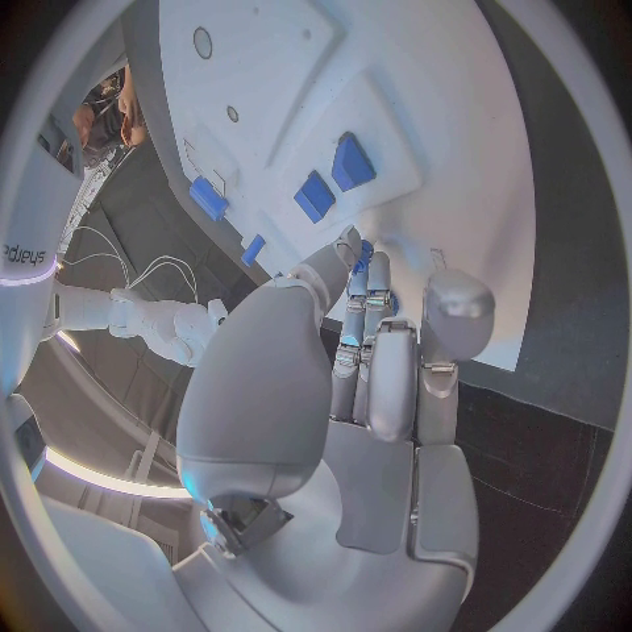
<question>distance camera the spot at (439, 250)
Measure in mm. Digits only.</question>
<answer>92</answer>
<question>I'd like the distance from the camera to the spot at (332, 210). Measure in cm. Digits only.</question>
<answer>12.0</answer>
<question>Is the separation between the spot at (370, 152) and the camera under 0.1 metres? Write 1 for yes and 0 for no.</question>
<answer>1</answer>
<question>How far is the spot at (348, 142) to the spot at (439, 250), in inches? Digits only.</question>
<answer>2.8</answer>
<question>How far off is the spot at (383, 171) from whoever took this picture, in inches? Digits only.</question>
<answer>3.0</answer>
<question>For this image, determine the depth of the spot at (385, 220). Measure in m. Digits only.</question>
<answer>0.105</answer>
